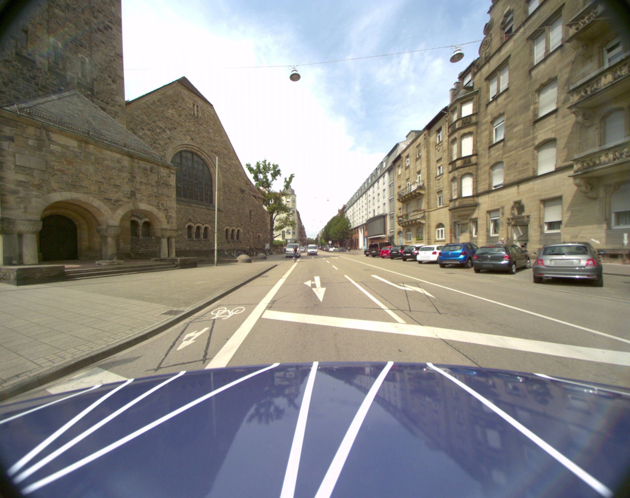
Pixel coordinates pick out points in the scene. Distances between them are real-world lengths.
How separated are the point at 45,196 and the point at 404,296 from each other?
50.0 feet

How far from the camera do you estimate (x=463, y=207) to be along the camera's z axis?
20017 millimetres

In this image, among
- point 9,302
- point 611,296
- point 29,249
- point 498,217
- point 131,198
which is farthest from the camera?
point 498,217

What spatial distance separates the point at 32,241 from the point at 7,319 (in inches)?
272

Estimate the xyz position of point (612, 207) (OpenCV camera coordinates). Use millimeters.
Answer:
(14655, -2155, 10947)

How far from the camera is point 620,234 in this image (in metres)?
10.5

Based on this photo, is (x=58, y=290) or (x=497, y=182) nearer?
(x=58, y=290)

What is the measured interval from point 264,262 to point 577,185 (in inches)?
887

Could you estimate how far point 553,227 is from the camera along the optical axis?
14.2 meters

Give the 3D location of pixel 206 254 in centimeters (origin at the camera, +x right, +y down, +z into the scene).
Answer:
(-1254, 33, 2520)

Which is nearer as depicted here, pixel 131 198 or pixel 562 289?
pixel 562 289

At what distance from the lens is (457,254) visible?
13.5 m

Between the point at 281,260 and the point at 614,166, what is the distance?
78.6 feet

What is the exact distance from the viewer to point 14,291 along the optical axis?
7.71 meters

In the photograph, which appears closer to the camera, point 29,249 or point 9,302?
point 9,302

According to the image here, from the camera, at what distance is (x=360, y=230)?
67116 millimetres

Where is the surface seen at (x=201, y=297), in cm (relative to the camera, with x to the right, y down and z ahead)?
(-372, 147, 714)

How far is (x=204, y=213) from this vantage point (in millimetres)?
25127

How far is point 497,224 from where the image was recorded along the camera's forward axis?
18912 millimetres

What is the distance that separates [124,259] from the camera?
16.6m

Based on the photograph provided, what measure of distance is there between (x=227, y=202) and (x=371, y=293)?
25.8 m

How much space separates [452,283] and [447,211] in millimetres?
17330

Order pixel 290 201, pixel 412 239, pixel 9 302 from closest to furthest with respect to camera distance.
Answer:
pixel 9 302, pixel 412 239, pixel 290 201
